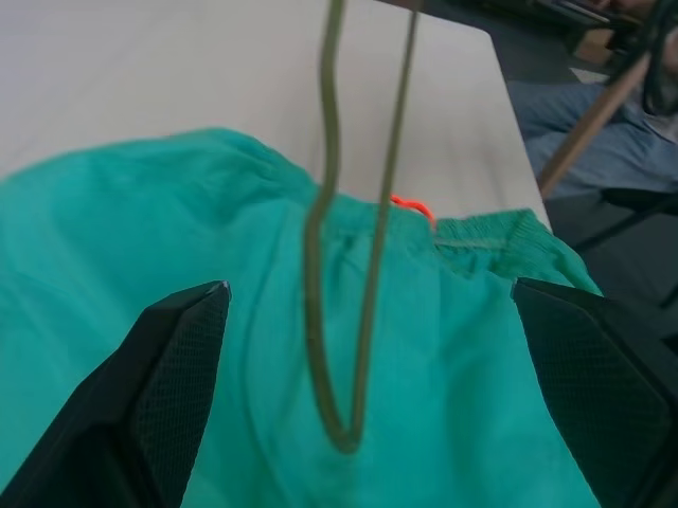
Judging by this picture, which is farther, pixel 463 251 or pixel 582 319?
pixel 463 251

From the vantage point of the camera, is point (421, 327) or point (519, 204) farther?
point (519, 204)

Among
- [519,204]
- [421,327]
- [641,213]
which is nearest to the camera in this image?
[421,327]

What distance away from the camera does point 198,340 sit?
0.083 metres

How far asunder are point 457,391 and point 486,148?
0.265 meters

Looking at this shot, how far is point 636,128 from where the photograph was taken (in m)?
0.912

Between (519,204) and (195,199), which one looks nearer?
(195,199)

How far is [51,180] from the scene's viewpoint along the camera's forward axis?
0.631 feet

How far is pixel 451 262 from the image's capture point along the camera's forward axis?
0.252m

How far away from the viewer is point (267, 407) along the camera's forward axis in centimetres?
17.2

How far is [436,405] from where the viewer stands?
18.1cm

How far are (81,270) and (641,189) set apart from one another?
3.601 feet

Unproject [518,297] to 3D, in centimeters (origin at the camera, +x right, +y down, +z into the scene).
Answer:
(4.4, 1.0, 10.3)

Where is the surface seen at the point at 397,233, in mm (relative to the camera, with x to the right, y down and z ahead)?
(31, -12, 226)

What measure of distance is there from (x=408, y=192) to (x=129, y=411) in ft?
0.924

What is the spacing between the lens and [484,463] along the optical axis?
0.525 ft

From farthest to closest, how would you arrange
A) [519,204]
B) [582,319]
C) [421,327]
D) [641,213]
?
[641,213], [519,204], [421,327], [582,319]

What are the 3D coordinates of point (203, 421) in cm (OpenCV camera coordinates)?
(-2.8, 3.4, 8.6)

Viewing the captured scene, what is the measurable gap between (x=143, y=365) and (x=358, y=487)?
123mm

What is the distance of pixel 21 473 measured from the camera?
0.177 feet

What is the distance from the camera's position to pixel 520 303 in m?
0.102

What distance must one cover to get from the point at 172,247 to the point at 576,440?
18.4 centimetres

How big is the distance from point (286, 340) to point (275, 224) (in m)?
0.063
